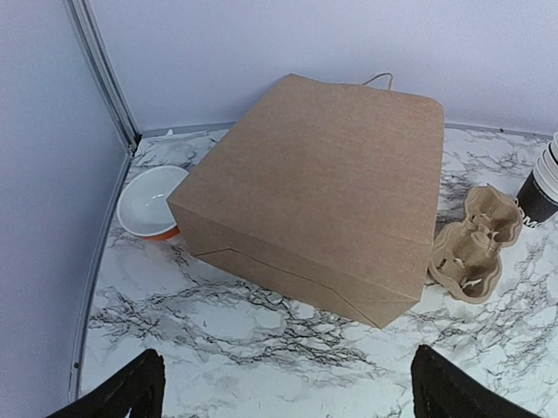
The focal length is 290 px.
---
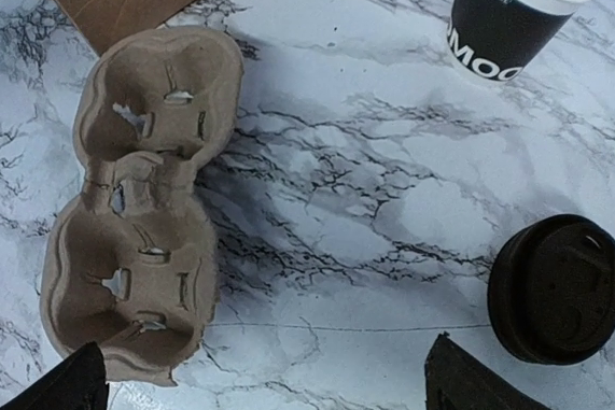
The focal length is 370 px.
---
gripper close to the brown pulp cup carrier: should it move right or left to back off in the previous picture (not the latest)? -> left
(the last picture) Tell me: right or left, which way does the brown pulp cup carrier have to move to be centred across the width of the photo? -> right
